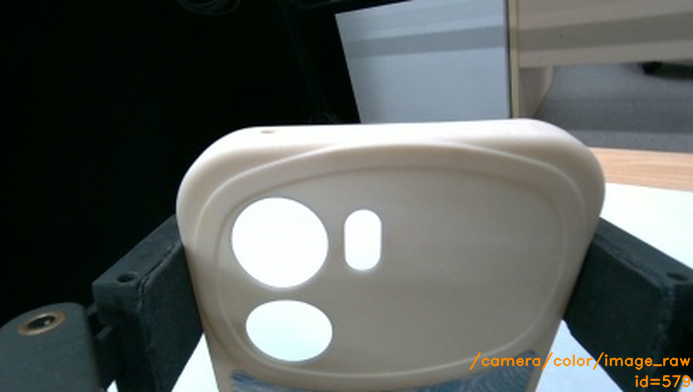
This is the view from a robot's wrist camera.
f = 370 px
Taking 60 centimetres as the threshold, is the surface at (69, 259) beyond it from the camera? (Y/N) Y
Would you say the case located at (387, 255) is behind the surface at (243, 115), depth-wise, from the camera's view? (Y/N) N
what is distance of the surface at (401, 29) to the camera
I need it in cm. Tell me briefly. Looking through the camera, the surface at (401, 29) is about 151.8 centimetres away.
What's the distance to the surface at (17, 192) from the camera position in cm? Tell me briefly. The distance between the lens and the surface at (17, 192) is 93.4 centimetres.
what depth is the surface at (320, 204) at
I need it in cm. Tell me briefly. The surface at (320, 204) lies at roughly 7.1 centimetres from the camera.
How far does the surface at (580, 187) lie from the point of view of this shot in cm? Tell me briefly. Relative to the camera, the surface at (580, 187) sits at a depth of 6.9 centimetres.
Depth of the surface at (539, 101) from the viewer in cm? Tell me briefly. The camera is separated from the surface at (539, 101) by 173.3 centimetres.
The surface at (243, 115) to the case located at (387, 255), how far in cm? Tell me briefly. distance from the surface at (243, 115) to the case located at (387, 255) is roughly 151.4 centimetres
